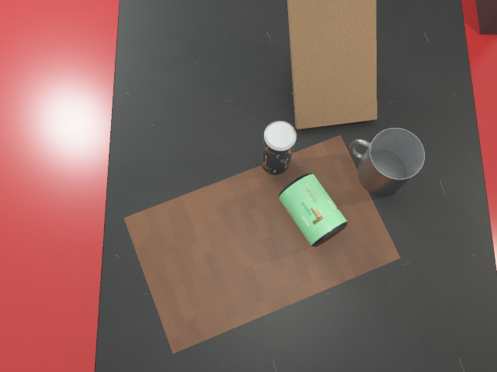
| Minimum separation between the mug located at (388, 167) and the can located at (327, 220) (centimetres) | 7.5 |
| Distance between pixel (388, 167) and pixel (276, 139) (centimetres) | 25.3 |
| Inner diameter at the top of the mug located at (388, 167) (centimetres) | 9.0 |
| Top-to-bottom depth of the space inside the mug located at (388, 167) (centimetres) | 10.2 |
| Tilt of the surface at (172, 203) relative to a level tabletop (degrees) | 1 |
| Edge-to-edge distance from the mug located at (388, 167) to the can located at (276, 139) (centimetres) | 10.3 |
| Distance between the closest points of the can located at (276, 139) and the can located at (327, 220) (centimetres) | 3.6 |
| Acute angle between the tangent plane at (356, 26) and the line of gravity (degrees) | 49 |
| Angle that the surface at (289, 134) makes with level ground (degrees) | 1 |
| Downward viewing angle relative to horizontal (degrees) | 73 |
